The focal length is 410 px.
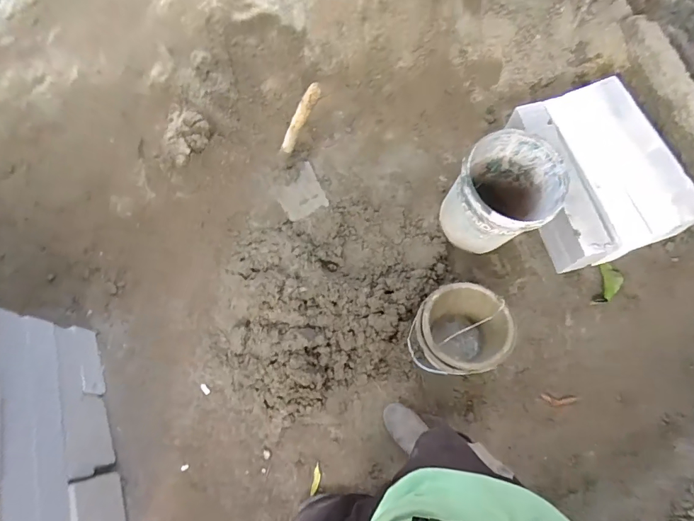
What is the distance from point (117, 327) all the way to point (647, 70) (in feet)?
6.301

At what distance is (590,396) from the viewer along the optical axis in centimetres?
129.6

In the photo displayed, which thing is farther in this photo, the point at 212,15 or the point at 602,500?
the point at 212,15

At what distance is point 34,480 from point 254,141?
3.695 feet

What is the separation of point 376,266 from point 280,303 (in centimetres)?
35.6

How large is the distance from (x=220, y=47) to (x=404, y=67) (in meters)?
0.684

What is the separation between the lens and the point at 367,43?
163.8 cm

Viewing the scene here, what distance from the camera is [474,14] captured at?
59.77 inches

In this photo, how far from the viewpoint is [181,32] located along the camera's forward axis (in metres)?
1.495

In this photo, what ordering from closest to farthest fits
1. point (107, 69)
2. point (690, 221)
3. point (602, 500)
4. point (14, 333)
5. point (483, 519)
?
point (483, 519) → point (14, 333) → point (602, 500) → point (690, 221) → point (107, 69)

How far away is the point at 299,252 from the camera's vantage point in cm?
136.4

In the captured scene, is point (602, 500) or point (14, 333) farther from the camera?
point (602, 500)

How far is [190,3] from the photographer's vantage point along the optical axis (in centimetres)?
152.8

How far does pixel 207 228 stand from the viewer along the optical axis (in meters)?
1.380

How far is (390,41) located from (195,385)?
1433mm

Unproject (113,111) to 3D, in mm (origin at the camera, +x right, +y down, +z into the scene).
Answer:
(-793, -506, 1402)

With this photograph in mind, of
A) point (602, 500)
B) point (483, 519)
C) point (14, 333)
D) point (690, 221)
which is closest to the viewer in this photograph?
point (483, 519)

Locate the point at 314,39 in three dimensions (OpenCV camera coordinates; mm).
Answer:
(-126, -867, 1618)

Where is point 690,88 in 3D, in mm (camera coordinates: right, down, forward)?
(1065, -535, 1281)

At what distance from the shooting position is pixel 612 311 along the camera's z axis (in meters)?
1.343

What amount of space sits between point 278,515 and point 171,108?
1311 mm

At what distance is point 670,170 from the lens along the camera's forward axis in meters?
1.260

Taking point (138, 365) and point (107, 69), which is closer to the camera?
point (138, 365)
